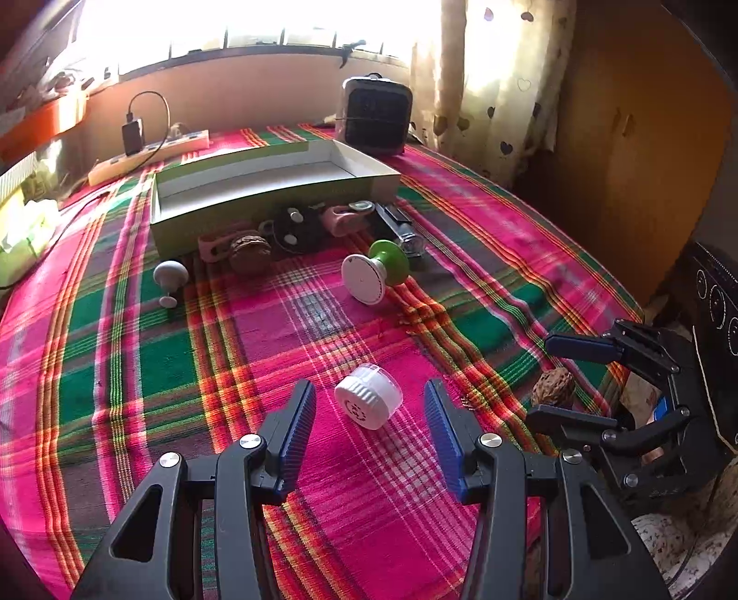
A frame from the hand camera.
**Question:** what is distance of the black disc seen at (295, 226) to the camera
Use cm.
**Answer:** Approx. 20 centimetres

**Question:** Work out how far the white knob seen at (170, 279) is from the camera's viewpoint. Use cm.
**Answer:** Approx. 15 centimetres

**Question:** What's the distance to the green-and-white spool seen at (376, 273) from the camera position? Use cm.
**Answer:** Approx. 16 centimetres

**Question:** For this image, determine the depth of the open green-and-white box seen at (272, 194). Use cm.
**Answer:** Approx. 20 centimetres

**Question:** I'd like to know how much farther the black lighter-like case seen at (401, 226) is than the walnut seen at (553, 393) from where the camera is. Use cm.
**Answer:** Approx. 9 centimetres

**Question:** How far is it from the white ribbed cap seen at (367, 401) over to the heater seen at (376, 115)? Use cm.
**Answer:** Approx. 42 centimetres

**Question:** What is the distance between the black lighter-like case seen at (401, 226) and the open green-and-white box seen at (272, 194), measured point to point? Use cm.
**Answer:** Approx. 11 centimetres

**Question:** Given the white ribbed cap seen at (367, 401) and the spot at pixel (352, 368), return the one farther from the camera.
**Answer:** The spot at pixel (352, 368)

